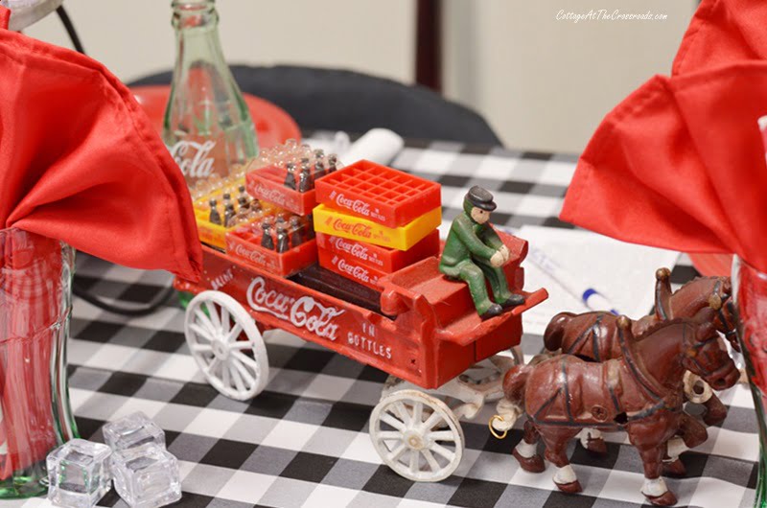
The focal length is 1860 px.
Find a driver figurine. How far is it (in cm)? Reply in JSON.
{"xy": [478, 255], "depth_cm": 89.8}
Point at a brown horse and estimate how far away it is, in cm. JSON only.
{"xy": [618, 395], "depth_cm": 87.9}
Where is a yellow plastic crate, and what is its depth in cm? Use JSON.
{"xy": [376, 229], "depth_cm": 92.3}
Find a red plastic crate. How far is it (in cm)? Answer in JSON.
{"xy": [379, 194], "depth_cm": 93.1}
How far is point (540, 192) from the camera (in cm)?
121.5
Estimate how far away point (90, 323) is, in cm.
109.8
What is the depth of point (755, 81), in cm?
78.6
